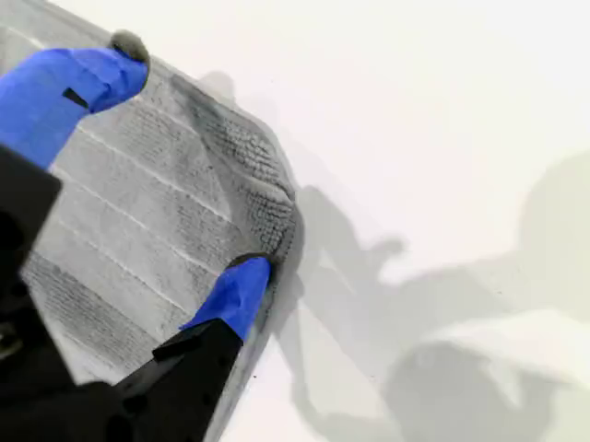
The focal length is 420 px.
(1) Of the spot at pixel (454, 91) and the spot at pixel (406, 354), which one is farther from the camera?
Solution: The spot at pixel (406, 354) is deeper.
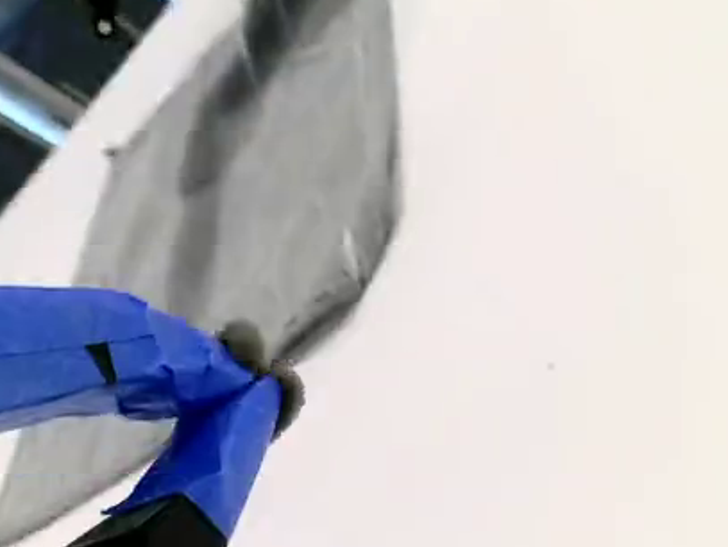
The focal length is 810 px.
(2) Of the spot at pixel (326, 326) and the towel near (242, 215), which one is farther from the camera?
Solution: The towel near (242, 215) is deeper.
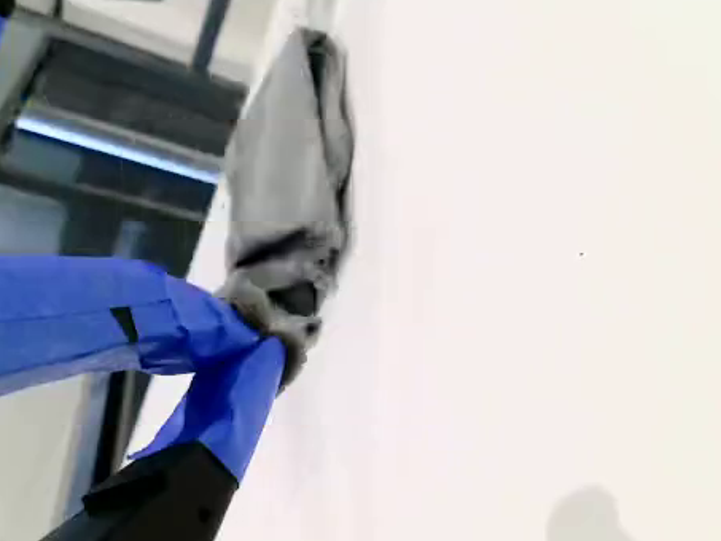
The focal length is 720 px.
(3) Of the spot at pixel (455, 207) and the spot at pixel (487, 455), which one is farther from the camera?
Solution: The spot at pixel (455, 207) is deeper.
